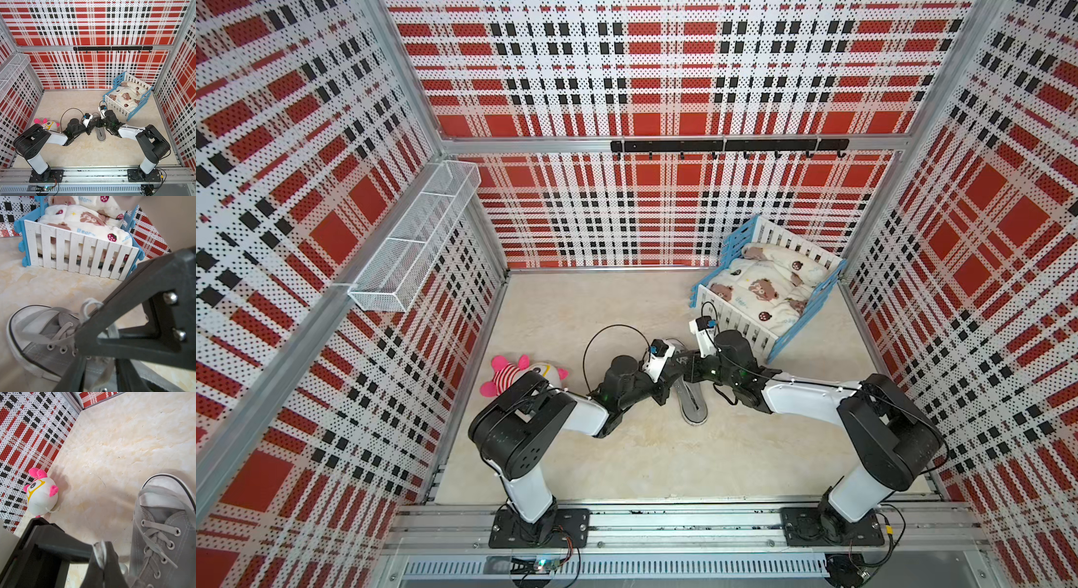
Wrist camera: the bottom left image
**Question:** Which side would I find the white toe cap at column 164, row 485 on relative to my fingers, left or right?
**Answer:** Right.

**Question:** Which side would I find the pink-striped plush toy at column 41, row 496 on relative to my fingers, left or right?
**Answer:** Left.

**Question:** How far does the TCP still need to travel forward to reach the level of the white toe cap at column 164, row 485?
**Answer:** ~3.1 inches.

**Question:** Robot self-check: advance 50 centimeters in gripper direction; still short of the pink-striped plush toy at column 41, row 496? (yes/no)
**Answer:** No.

